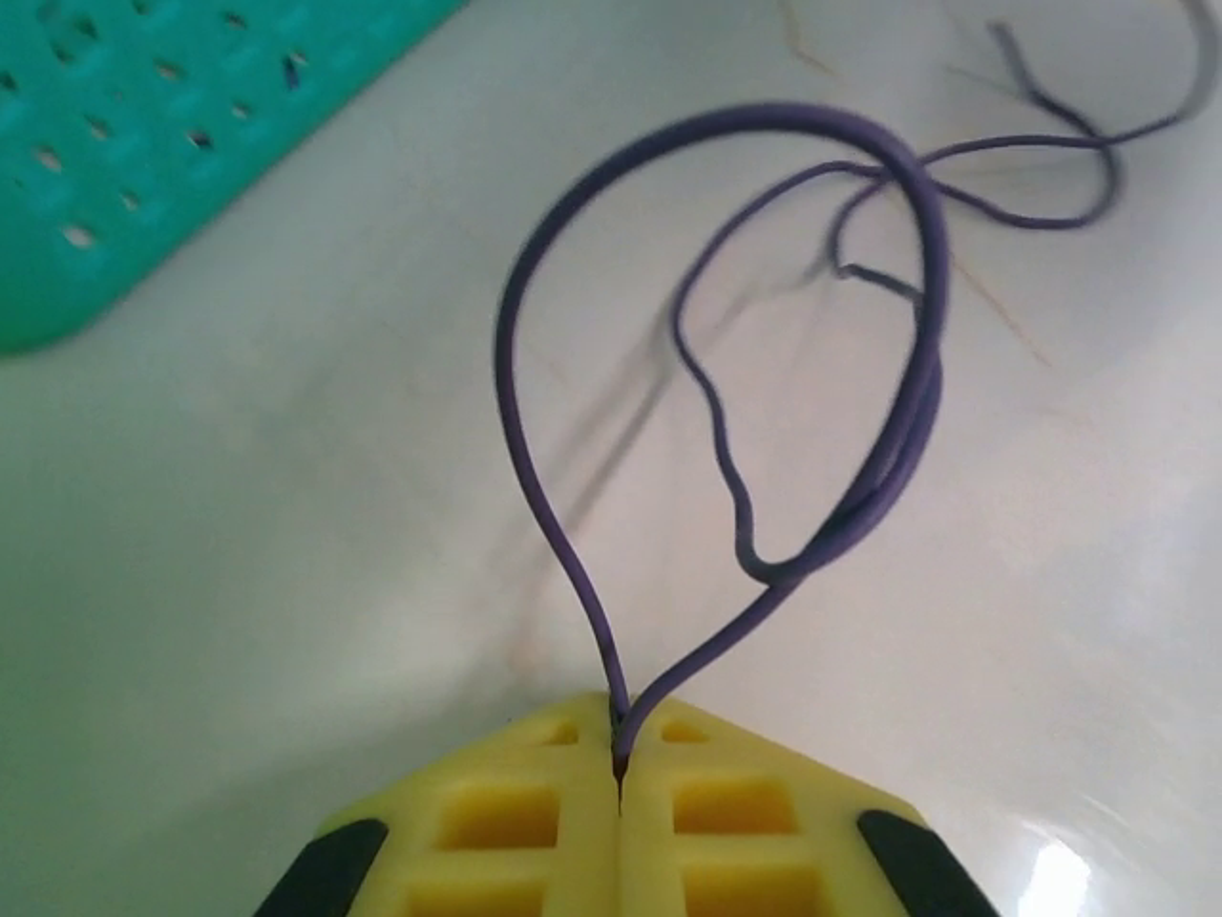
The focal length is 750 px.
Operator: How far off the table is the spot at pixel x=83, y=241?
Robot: 1.9cm
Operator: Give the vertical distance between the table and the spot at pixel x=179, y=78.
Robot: 3.2cm
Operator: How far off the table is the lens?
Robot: 10.2cm
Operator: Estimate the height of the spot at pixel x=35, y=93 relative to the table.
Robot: 4.2cm
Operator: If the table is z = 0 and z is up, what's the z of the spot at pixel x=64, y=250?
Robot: 1.9cm
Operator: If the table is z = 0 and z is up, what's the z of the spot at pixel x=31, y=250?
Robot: 2.3cm
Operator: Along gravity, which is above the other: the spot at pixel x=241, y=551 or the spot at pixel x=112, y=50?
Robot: the spot at pixel x=112, y=50
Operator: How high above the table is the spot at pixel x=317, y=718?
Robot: 0.0cm
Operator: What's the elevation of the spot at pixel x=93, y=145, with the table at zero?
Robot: 3.1cm
